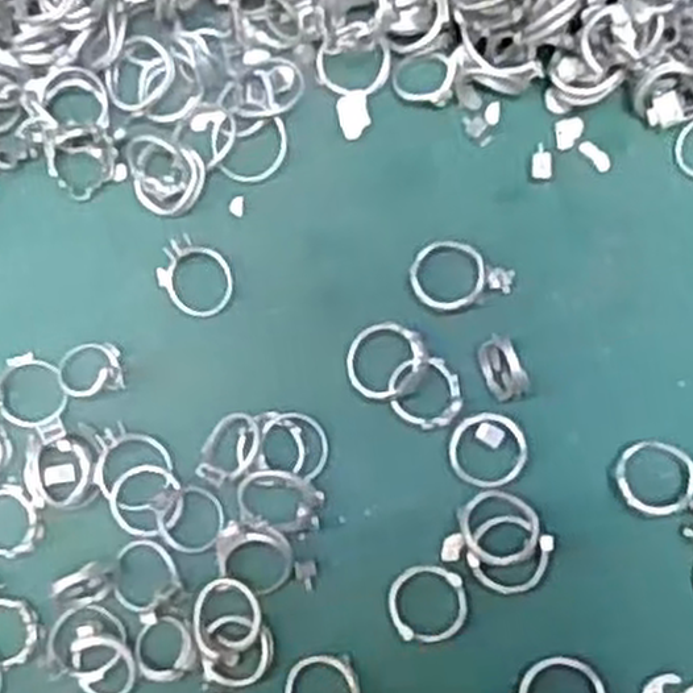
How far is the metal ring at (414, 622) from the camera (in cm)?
28.4
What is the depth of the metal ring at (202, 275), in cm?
30.6
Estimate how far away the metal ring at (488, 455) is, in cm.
28.7
